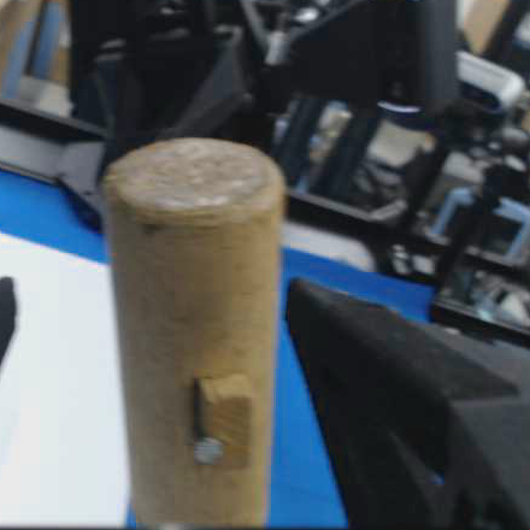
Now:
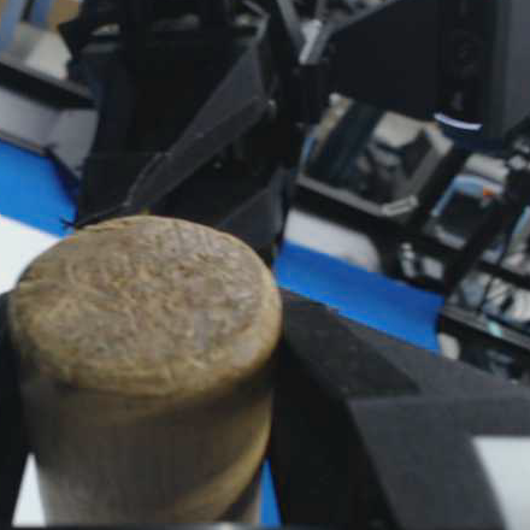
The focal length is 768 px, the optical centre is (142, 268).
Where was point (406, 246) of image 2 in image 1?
[397, 247]
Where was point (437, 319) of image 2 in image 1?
[430, 308]
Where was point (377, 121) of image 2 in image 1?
[371, 139]
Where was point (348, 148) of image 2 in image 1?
[345, 167]
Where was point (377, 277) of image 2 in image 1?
[370, 274]
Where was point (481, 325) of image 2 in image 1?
[471, 312]
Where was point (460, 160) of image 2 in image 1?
[441, 163]
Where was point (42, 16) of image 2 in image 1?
[43, 69]
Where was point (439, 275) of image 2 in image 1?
[429, 270]
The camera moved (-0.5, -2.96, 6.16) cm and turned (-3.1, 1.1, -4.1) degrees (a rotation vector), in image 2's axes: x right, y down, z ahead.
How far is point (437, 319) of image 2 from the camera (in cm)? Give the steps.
Match in image 1: (430, 308)
Lens distortion: small
With the camera's turn undone = (430, 308) rotated by (3.1, -1.1, 4.1) degrees = (411, 286)
Parallax in y = 286 − 319 = -33 px
Pixels from centre = 286 − 268 = 18 px
Depth = (focal length × move down − pixels from centre × move ahead) ÷ parallax = (768 × (-2.96) − 18 × 6.16) ÷ (-33) = (-2273.28 − 110.88) ÷ (-33) = -2384.16 ÷ (-33) = 72.2 cm
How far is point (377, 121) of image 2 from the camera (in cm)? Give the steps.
Match in image 1: (371, 139)
Lens distortion: small
With the camera's turn undone = (371, 139) rotated by (3.1, -1.1, 4.1) degrees = (367, 113)
Parallax in x = 367 − 377 = -10 px
Pixels from centre = 367 − 142 = 225 px
Depth = (focal length × move right − pixels from centre × move ahead) ÷ parallax = (768 × (-0.5) − 225 × 6.16) ÷ (-10) = (-384 − 1386) ÷ (-10) = -1770 ÷ (-10) = 177.0 cm
